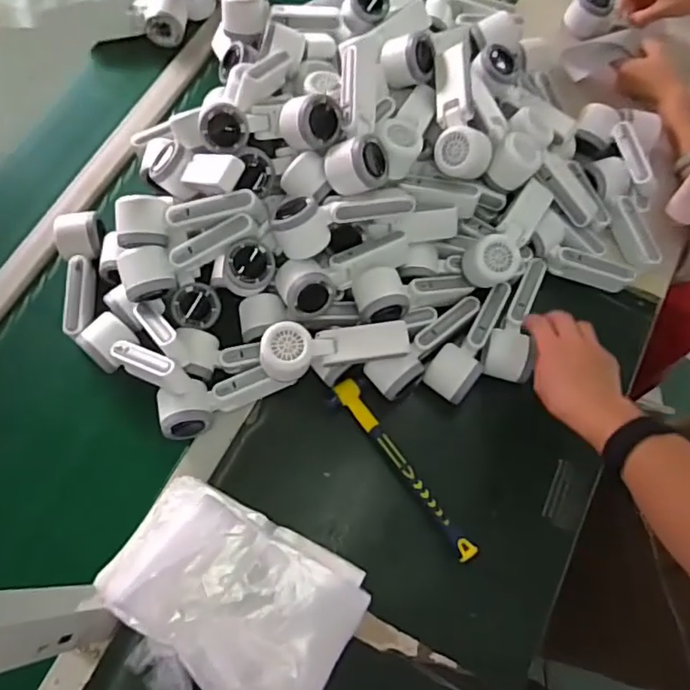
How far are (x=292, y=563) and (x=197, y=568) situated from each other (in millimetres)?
96

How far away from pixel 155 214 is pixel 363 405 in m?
0.326

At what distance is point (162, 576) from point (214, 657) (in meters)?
0.091

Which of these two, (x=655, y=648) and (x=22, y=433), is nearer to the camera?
(x=22, y=433)

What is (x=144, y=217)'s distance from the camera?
2.164ft

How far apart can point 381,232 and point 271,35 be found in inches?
11.79

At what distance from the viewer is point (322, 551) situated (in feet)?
2.091

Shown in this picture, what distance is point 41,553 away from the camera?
0.651 metres

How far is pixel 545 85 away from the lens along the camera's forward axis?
87.4 centimetres

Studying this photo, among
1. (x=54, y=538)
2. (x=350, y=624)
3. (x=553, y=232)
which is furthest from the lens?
(x=553, y=232)

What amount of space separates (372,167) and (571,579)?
28.18 inches

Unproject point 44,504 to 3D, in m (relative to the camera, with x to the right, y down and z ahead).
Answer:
(-0.344, 0.182, 0.665)

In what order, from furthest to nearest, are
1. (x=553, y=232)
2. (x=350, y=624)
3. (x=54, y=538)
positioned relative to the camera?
(x=553, y=232) → (x=54, y=538) → (x=350, y=624)

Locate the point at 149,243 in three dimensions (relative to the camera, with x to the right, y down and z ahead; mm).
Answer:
(-228, -118, 682)

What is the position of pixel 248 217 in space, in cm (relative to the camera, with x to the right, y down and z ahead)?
(-10.9, -14.4, 66.5)

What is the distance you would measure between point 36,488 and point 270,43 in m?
0.618

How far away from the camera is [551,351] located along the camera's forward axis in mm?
615

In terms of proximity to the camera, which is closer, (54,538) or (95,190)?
(54,538)

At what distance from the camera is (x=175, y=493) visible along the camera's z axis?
1.993ft

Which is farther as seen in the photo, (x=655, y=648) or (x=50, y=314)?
(x=655, y=648)

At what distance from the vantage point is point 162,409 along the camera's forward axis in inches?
26.71

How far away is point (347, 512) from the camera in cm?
68.0

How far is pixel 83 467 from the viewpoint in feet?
2.264
